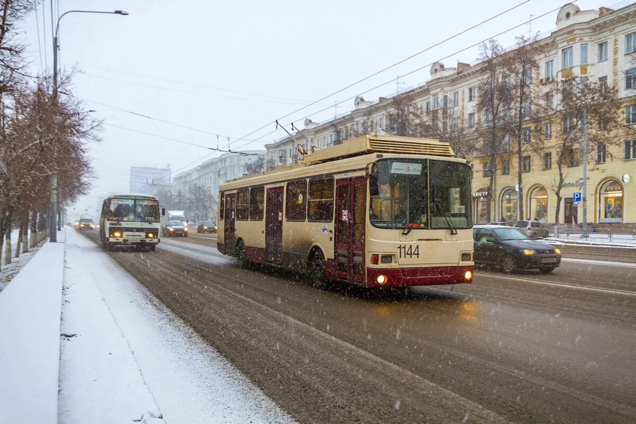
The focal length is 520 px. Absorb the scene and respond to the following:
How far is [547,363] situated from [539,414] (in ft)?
5.17

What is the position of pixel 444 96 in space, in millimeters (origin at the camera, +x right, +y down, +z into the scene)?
(13905, -12739, 57562)

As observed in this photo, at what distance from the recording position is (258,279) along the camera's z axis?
13406 mm

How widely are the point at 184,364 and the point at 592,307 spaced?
7068 mm

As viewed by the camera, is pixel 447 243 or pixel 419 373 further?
pixel 447 243

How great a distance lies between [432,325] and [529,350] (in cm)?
167

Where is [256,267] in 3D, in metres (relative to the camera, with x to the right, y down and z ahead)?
(-1.96, 1.77, 16.59)

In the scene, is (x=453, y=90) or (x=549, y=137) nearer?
(x=549, y=137)

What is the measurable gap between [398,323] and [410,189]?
9.66 feet

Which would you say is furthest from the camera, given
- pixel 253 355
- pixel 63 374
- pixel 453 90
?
pixel 453 90

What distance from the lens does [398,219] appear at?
31.4 feet

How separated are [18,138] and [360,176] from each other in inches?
419

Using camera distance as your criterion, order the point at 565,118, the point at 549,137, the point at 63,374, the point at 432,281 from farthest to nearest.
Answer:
the point at 549,137 > the point at 565,118 > the point at 432,281 > the point at 63,374

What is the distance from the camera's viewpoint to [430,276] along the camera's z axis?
9.69 m

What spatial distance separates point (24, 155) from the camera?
583 inches

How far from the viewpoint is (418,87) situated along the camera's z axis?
197 feet

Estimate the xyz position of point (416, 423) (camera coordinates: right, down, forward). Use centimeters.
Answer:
(75, 161, 398)

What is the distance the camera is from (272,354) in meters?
5.98

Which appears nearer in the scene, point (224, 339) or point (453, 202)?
point (224, 339)

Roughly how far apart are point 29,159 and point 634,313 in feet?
51.5

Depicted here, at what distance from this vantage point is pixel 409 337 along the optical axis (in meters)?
6.74

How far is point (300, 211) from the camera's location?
1254cm

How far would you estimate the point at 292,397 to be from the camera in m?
4.59
